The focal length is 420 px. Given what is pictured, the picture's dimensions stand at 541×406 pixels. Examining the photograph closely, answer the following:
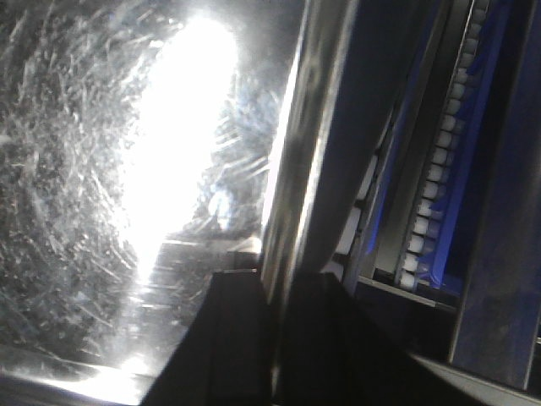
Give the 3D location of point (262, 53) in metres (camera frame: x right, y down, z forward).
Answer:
(-0.003, -0.050, 0.156)

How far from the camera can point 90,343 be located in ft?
0.532

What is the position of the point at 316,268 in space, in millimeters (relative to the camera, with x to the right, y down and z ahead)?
(16, 28, 148)

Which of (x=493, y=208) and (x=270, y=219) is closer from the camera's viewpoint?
(x=270, y=219)

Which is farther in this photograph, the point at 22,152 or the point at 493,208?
the point at 493,208

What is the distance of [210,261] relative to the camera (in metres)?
0.160

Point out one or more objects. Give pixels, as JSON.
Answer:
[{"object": "white roller track", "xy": [435, 178]}]

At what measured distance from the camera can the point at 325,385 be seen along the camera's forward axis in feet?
0.246

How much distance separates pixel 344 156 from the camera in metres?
0.162

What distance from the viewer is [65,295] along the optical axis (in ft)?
0.528

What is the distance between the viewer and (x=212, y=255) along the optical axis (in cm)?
16.0

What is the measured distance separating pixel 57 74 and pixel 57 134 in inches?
0.86

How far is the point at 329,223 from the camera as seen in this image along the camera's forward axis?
0.527 feet

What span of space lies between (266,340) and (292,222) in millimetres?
69

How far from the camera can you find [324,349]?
83mm

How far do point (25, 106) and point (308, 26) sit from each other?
0.110 metres

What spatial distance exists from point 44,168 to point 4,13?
5.7 cm

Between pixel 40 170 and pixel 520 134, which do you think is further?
pixel 520 134
